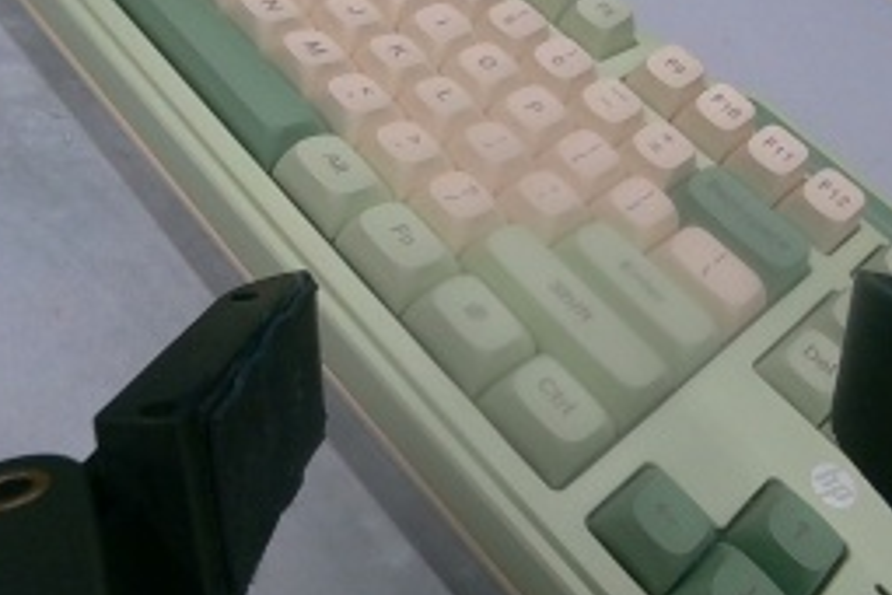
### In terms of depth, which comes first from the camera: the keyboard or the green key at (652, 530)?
Pretty sure it's the green key.

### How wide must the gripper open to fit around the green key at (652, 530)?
About 1.8 centimetres, judging by the image.

